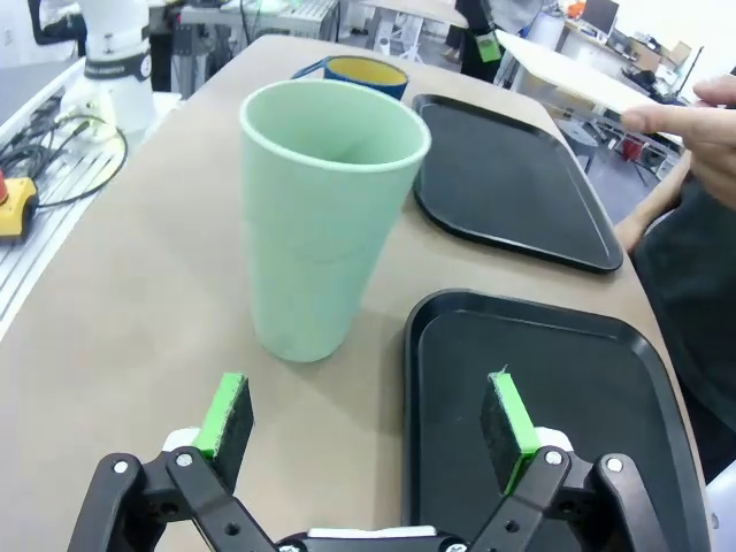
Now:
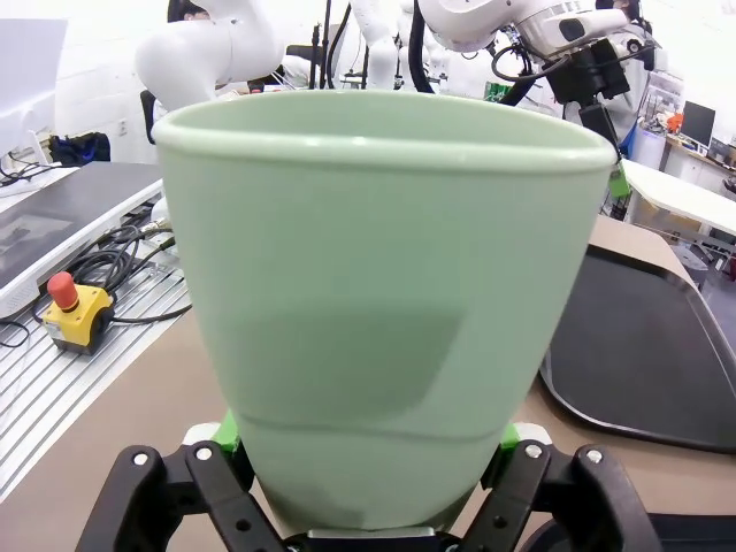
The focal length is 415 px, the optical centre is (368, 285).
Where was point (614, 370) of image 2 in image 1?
[483, 198]
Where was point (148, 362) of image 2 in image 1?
[92, 217]
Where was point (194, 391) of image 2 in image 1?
[136, 230]
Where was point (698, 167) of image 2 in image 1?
[596, 52]
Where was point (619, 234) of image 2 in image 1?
[495, 96]
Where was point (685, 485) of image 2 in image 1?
[549, 288]
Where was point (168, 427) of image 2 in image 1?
[119, 261]
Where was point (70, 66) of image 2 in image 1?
out of view
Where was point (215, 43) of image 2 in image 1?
out of view
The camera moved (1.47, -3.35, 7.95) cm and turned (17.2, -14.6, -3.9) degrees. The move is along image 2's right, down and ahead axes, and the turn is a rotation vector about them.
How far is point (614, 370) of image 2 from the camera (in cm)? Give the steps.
Match in image 1: (483, 198)
Lens distortion: too large to triangulate
Depth ≈ 33.2 cm
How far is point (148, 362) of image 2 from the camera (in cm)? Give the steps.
Match in image 1: (92, 217)
Lens distortion: too large to triangulate
Depth ≈ 29.9 cm
